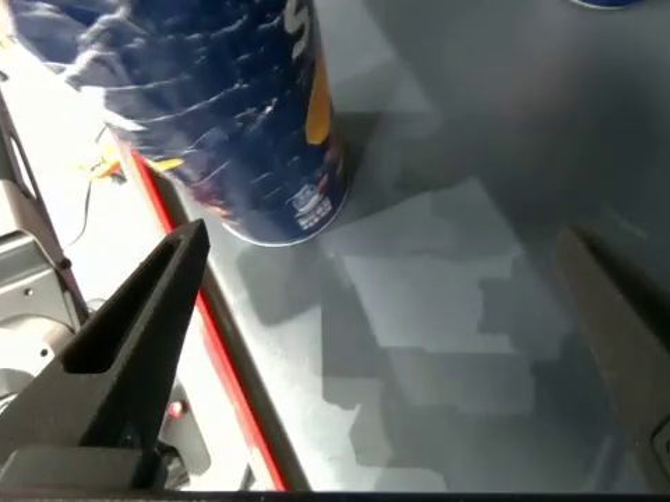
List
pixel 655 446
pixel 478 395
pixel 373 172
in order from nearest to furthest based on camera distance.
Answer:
pixel 655 446 < pixel 478 395 < pixel 373 172

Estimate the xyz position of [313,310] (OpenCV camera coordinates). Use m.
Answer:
(-0.010, 0.028, 0.216)

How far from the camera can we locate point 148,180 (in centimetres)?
23.1

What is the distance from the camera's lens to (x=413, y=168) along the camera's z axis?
22.9 centimetres

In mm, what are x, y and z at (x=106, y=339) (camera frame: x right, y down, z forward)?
(-42, 16, 86)

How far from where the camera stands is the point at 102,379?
0.076 meters

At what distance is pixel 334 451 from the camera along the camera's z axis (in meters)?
0.201

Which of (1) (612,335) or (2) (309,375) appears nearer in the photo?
(1) (612,335)

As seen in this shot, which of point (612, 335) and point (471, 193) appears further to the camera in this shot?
point (471, 193)

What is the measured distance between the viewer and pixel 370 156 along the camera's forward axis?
232 millimetres

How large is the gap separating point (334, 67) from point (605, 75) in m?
0.142

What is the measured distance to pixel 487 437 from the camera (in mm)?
197

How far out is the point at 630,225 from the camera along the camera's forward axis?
0.214 m

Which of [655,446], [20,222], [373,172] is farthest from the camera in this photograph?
[20,222]

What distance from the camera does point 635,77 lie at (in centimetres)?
22.8

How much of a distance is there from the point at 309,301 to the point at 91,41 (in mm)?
153

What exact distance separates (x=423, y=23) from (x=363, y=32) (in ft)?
0.110

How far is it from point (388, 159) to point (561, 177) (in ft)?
0.285

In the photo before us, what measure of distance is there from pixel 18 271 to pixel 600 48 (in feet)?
1.500

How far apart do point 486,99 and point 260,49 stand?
0.558 feet

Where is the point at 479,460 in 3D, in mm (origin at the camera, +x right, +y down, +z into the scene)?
(63, 92, 195)

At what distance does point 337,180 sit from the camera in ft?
0.645

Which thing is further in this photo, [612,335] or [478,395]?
[478,395]
